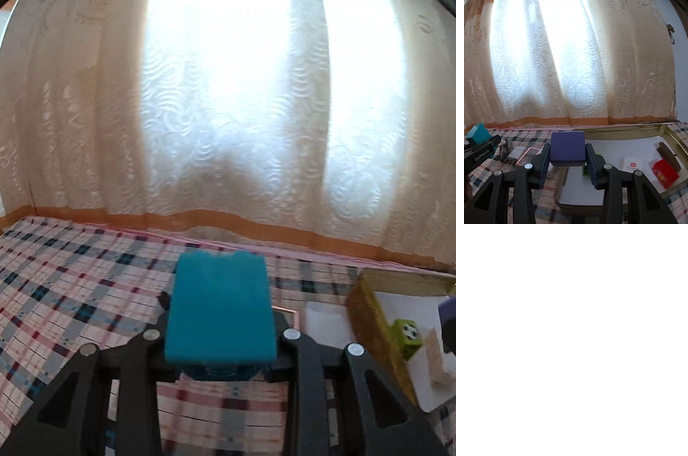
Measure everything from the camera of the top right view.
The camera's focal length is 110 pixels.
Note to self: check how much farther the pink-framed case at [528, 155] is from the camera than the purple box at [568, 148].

approximately 12.3cm

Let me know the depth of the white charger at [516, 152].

approximately 23.4cm

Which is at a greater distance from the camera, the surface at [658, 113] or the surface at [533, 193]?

the surface at [658, 113]

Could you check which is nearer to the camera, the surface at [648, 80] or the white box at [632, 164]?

the white box at [632, 164]

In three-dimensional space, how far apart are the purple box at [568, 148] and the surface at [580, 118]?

approximately 28.0cm

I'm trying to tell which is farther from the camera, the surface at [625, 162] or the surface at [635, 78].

the surface at [635, 78]

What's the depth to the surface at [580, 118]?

approximately 38.7cm

